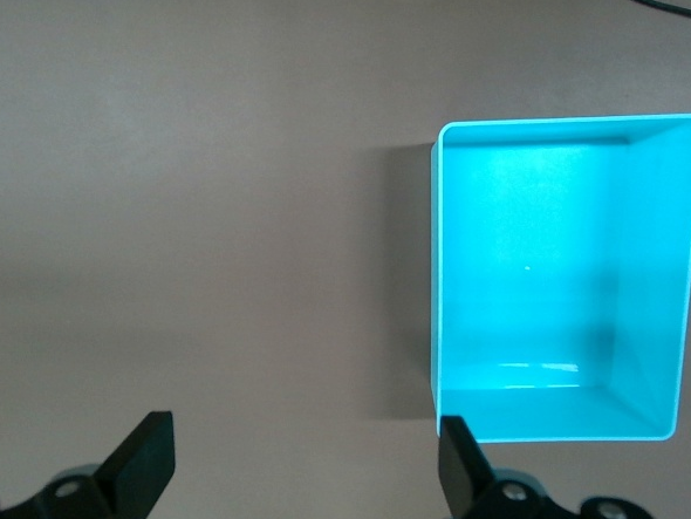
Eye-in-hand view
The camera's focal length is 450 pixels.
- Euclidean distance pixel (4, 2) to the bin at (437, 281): 56.6 centimetres.
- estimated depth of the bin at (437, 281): 45.6 centimetres.
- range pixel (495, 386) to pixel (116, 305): 48.0 centimetres.
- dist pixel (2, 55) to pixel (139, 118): 16.9 centimetres.
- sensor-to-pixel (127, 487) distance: 11.6 centimetres.
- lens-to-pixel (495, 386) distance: 56.1 centimetres.
